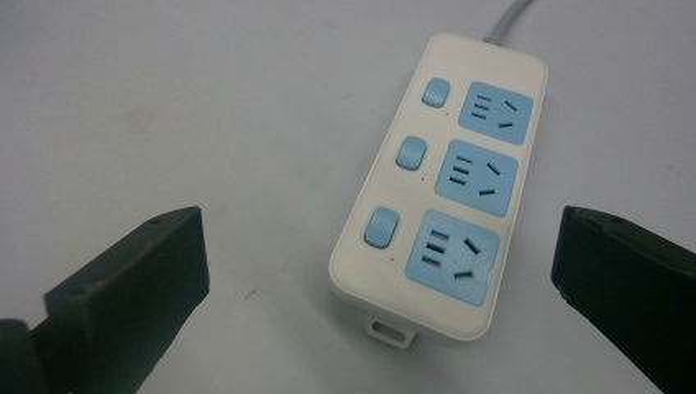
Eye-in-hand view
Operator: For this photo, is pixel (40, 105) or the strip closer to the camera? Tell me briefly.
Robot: It's the strip.
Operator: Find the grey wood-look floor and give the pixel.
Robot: I can't tell, because I don't see any grey wood-look floor.
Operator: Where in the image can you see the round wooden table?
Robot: This photo doesn't show any round wooden table.
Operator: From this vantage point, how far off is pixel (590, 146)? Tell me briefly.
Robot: Looks like 21.0 centimetres.
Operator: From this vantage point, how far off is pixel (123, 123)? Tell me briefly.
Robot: Roughly 21.9 centimetres from the viewpoint.
